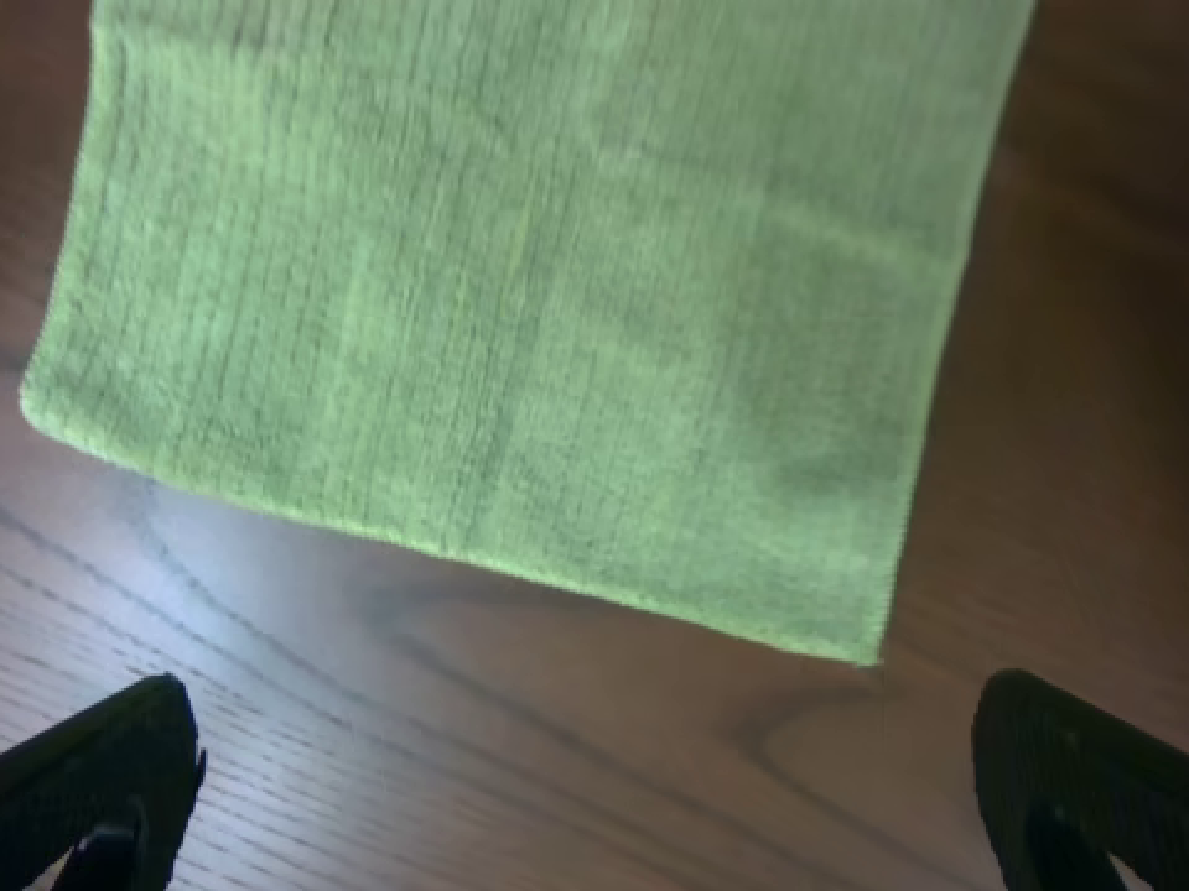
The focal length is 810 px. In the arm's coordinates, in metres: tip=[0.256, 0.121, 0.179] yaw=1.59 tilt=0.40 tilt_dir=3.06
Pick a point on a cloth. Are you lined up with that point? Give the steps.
Cloth: at (511, 268)
Spot straight below the gripper: (552, 528)
Offset right in the image: about -0.014 m
Offset up in the image: about 0.090 m
Image right, in the arm's axes = (cos(yaw), sin(yaw)) = (cos(1.59), sin(1.59)) = (-0.019, 1.000)
Image up, in the arm's axes = (-sin(yaw), cos(yaw)) = (-1.000, -0.019)
Move = offset right * image right + offset up * image up = -0.014 * (-0.019, 1.000) + 0.090 * (-1.000, -0.019) = (-0.090, -0.016) m
Goal = tip + move = (0.256, 0.121) + (-0.090, -0.016) = (0.166, 0.105) m
Length of the move = sqrt((-0.090)^2 + (-0.016)^2) = 0.091 m
Lined up (within 0.02 m)? 0.091 >= 0.02, so no
